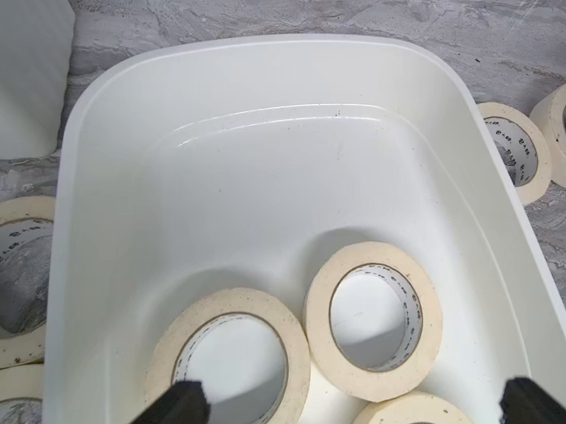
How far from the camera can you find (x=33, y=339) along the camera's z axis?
0.902 feet

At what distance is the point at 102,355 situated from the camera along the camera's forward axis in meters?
0.263

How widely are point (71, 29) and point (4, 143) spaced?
0.136 metres

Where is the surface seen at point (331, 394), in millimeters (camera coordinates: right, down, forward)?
(43, 143, 290)

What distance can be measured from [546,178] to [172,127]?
1.251ft

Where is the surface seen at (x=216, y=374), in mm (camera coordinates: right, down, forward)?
(-49, 122, 298)

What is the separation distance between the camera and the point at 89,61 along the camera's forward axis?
395 mm

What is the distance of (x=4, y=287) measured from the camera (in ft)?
1.057

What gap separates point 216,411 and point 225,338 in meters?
0.051

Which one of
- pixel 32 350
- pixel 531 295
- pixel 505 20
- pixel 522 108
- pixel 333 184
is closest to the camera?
pixel 531 295

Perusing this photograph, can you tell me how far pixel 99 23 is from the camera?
16.24 inches

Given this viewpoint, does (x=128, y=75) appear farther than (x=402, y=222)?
No

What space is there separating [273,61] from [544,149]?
30.0 centimetres

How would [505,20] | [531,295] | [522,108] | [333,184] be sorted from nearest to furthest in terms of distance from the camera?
[531,295] < [333,184] < [522,108] < [505,20]

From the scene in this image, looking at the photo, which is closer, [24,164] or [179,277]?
[179,277]

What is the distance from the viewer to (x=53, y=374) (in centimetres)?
21.9

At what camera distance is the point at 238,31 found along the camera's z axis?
0.415 m

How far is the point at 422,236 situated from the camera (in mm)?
332

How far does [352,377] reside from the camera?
0.855 feet

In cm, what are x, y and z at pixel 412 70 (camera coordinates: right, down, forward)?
(12.6, -12.9, 31.3)

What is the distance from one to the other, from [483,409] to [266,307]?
212 millimetres

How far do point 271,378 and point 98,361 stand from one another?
0.122m

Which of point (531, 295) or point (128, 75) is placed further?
point (128, 75)
